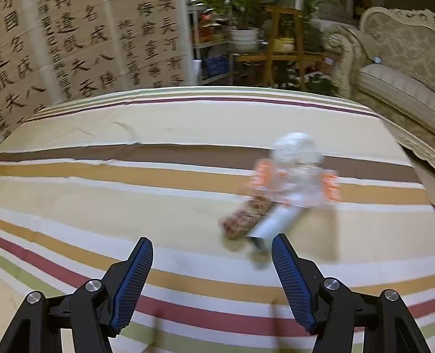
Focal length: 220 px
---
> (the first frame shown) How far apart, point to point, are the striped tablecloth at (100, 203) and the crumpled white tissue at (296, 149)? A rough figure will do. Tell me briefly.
Close to 7 in.
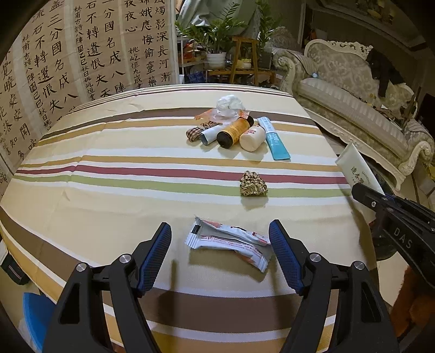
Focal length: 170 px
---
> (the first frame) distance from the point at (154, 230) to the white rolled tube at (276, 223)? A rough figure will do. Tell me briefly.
Around 4 in, point to point.
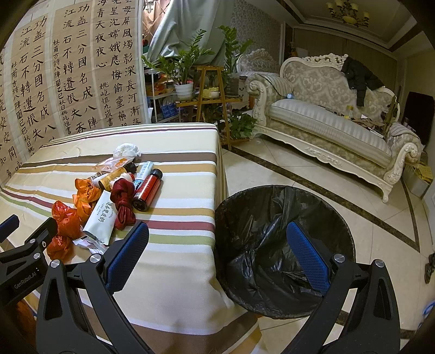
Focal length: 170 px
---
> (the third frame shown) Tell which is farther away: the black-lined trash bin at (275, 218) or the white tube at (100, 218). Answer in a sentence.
My answer is the black-lined trash bin.
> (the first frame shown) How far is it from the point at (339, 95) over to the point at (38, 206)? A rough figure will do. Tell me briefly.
Approximately 66 in.
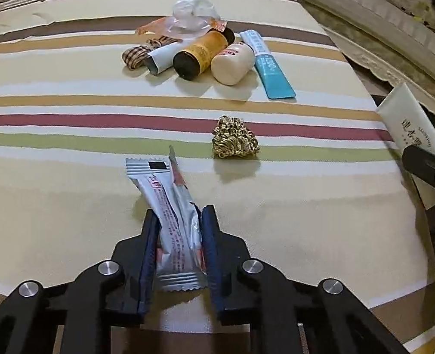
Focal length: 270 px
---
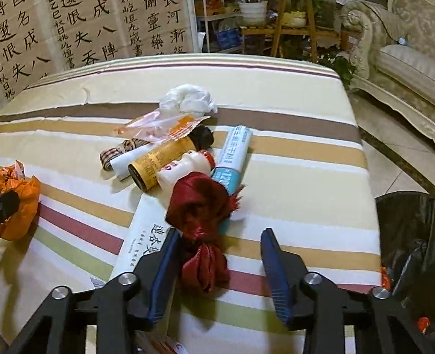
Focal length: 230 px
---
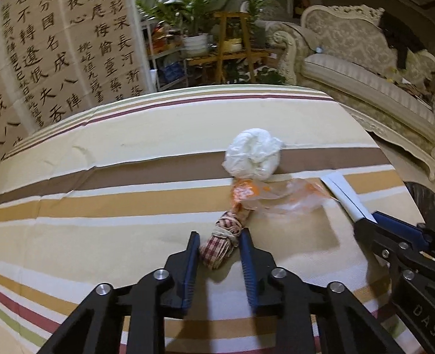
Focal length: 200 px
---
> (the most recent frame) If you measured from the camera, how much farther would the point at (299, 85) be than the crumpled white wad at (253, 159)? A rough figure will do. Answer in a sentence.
It's 47 in deeper.
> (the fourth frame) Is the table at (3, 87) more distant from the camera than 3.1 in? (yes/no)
Yes.
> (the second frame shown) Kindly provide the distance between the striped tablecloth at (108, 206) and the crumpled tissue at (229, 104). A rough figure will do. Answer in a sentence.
It's about 9 in.
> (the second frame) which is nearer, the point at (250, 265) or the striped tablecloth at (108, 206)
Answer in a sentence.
Pretty sure it's the point at (250, 265).
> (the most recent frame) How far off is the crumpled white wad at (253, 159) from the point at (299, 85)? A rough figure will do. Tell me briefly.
Around 60 in.
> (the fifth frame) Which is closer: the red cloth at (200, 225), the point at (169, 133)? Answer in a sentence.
That's the red cloth at (200, 225).
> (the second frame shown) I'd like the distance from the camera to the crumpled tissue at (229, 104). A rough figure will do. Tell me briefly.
9 in from the camera.
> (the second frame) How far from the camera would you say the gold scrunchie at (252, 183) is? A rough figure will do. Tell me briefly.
Depth: 6 in.
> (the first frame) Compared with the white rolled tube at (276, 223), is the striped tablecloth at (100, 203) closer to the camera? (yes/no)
No.
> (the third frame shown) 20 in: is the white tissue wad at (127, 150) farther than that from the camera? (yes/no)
No.
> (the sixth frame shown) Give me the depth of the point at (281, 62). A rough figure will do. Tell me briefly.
About 51 in.
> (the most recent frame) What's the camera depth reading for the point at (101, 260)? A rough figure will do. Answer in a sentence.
It's about 4 in away.
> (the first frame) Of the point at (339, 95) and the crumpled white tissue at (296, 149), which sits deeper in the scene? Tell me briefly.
The point at (339, 95), by depth.
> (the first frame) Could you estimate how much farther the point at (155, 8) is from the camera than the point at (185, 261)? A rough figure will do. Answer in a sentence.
The point at (155, 8) is farther by 22 in.
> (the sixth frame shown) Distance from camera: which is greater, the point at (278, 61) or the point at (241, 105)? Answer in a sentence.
The point at (278, 61) is deeper.
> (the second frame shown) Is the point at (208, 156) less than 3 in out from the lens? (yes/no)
No.
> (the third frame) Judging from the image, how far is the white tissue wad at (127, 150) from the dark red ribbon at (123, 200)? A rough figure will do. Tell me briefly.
Estimated: 5 in.
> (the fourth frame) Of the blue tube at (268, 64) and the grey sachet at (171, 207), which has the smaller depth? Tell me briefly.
Closer: the grey sachet
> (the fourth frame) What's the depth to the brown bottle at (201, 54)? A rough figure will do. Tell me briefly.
About 7 in.
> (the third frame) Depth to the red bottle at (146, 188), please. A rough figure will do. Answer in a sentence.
It's roughly 8 in from the lens.
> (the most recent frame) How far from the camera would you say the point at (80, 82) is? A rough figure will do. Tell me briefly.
Around 23 in.
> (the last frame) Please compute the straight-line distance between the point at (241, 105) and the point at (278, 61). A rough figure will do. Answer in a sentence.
My estimate is 57 in.
